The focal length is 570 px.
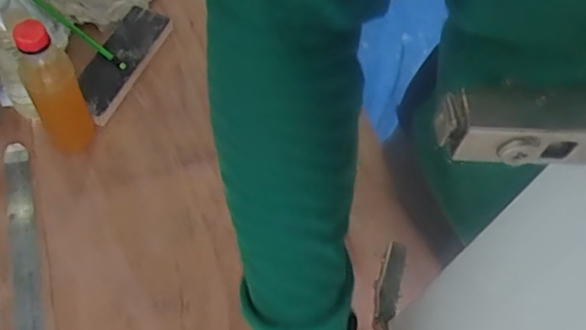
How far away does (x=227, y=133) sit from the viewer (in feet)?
1.18

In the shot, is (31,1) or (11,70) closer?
(11,70)

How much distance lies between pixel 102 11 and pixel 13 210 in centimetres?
30.0

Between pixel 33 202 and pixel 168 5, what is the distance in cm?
34.4

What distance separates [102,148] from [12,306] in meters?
0.20

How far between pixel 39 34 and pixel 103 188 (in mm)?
185

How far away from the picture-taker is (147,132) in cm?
67.4

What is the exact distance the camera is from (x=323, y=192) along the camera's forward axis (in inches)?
14.18

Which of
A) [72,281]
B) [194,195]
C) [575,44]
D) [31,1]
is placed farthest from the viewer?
[31,1]

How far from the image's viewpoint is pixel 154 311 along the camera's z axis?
571 mm

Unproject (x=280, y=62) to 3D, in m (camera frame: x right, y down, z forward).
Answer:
(-0.008, -0.060, 0.328)

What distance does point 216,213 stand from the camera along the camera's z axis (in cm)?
61.9

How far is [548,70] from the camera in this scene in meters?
0.25

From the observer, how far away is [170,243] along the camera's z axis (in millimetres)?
601

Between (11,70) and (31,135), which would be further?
(31,135)

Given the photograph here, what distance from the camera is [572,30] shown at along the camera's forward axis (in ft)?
0.68

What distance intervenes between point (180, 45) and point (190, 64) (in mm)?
30

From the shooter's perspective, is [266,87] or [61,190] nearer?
[266,87]

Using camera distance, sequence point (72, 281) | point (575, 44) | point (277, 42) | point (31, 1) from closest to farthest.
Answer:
point (575, 44) → point (277, 42) → point (72, 281) → point (31, 1)

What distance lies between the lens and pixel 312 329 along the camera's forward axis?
359 millimetres

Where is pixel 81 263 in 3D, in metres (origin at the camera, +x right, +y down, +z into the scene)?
(-0.220, 0.103, 0.575)

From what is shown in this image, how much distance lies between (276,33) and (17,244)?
424 mm

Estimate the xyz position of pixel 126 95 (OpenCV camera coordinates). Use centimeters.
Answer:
(-20.9, -8.7, 69.4)
